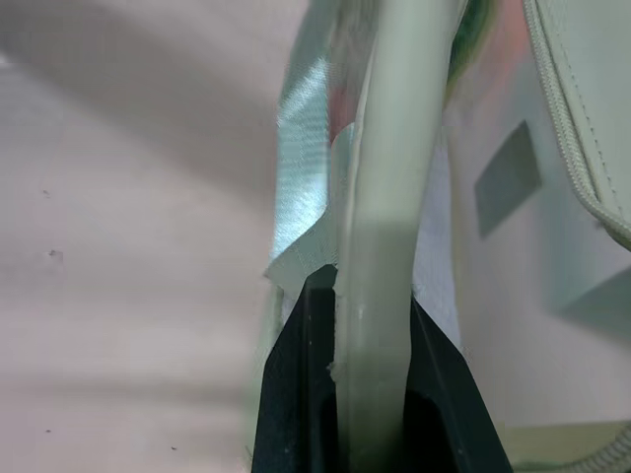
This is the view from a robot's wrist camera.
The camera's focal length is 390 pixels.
| line length pixel column 208, row 212 to pixel column 192, row 218 (m) | 0.009 |
| distance from camera to pixel column 363, row 371 (m) | 0.058 |
| estimated depth of pixel column 178, row 437 (m) | 0.161 |
